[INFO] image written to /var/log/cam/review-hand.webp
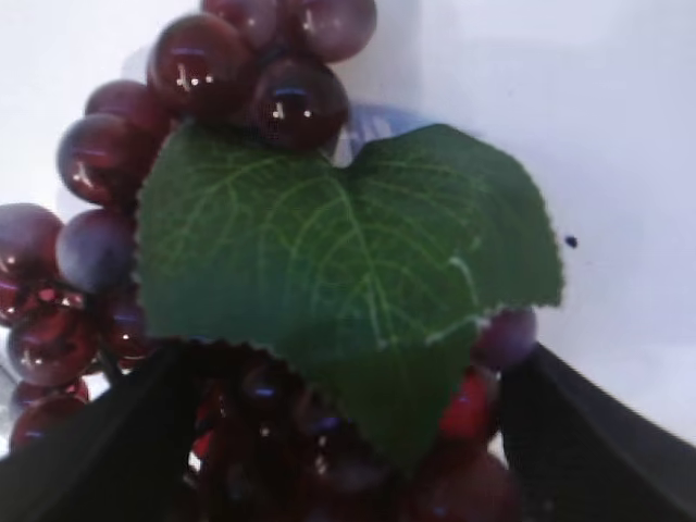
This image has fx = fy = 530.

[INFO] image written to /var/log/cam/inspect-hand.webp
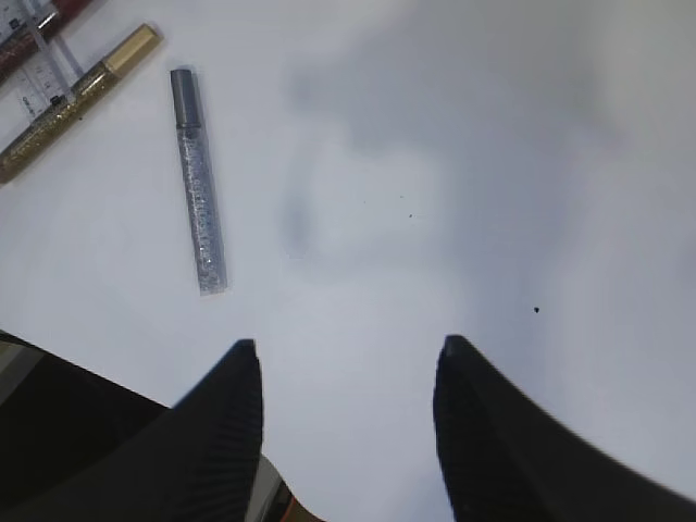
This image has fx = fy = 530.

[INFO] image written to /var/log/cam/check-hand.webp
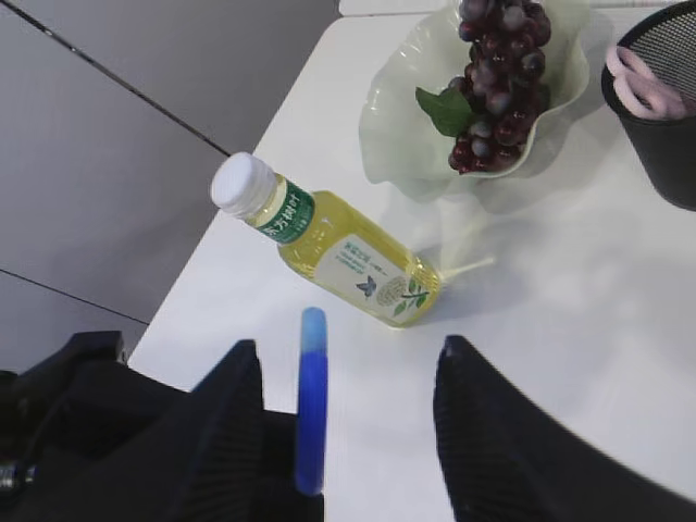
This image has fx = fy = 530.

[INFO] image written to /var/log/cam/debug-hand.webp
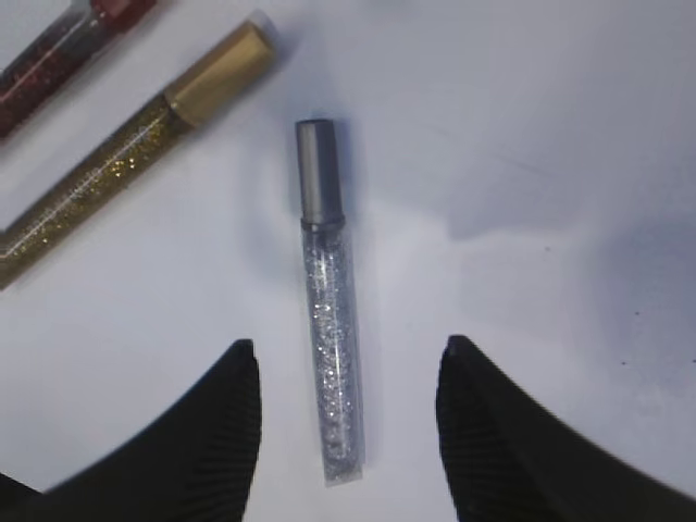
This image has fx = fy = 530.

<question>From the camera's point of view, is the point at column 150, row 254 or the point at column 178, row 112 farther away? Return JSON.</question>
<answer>{"value": "point at column 150, row 254"}</answer>
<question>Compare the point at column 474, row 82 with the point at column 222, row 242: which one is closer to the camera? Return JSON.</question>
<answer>{"value": "point at column 474, row 82"}</answer>
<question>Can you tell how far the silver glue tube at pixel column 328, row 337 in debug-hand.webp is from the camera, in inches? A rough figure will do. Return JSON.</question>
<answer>{"value_in": 7}</answer>
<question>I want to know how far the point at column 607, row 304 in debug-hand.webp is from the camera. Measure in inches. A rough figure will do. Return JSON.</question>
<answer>{"value_in": 7}</answer>
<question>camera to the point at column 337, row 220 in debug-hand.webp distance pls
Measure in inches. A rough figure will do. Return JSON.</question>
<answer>{"value_in": 6}</answer>
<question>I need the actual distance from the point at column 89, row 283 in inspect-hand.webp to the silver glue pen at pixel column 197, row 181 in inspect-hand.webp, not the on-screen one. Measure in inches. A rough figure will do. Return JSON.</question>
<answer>{"value_in": 4}</answer>
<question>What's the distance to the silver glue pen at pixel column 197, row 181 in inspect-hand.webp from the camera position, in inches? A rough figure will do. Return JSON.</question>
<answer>{"value_in": 12}</answer>
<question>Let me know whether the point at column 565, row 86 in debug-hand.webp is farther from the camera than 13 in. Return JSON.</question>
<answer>{"value": false}</answer>
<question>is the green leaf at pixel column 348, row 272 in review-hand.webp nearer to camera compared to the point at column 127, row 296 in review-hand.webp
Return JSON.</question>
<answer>{"value": true}</answer>
